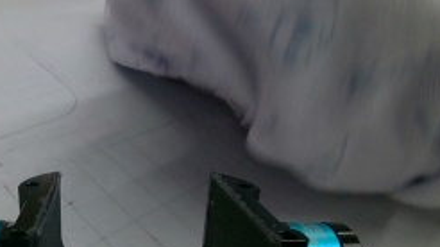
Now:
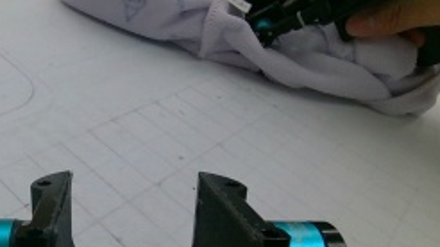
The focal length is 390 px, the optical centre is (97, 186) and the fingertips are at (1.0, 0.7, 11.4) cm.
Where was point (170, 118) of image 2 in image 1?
[203, 132]
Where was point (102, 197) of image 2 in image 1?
[140, 199]
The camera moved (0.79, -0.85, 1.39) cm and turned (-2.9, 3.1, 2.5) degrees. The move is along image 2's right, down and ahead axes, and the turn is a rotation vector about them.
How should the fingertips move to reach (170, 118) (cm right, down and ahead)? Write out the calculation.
Match in image 1: (203, 132)
Lens distortion: small
With the camera's turn undone = (203, 132) rotated by (2.9, -3.1, -2.5) degrees = (179, 108)
Parallax in y = 108 - 118 = -10 px
Pixels from centre = 108 - 186 = -78 px
Depth = (focal length · move down - pixels from centre · move ahead) / parallax = (390 · (-0.85) - (-78) · 1.39) / (-10) = (-331.5 - (-108.42)) / (-10) = -223.08 / (-10) = 22.3 cm
Right of the camera = (x - centre x) · depth / focal length = (170 - 97) · 22.3 / 390 = 4.2 cm
Down from the camera = (y - centre y) · depth / focal length = (118 - 186) · 22.3 / 390 = -3.9 cm
Offset = (right, down, depth) - fingertips = (4.2, -3.9, 22.3) - (1.0, 0.7, 11.4) = (3.2, -4.6, 10.9) cm
Would closing now pinch that exact spot? no
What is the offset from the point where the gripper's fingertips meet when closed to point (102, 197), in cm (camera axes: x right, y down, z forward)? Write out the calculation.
Match in image 1: (140, 199)
Lens distortion: small
With the camera's turn undone = (140, 199) rotated by (2.9, -3.1, -2.5) degrees = (119, 178)
Parallax in y = 178 - 197 = -19 px
Pixels from centre = 178 - 186 = -8 px
Depth = (focal length · move down - pixels from centre · move ahead) / parallax = (390 · (-0.85) - (-8) · 1.39) / (-19) = (-331.5 - (-11.12)) / (-19) = -320.38 / (-19) = 16.9 cm
Right of the camera = (x - centre x) · depth / focal length = (102 - 97) · 16.9 / 390 = 0.2 cm
Down from the camera = (y - centre y) · depth / focal length = (197 - 186) · 16.9 / 390 = 0.5 cm
Offset = (right, down, depth) - fingertips = (0.2, 0.5, 16.9) - (1.0, 0.7, 11.4) = (-0.8, -0.2, 5.5) cm
Would closing now pinch that exact spot? no
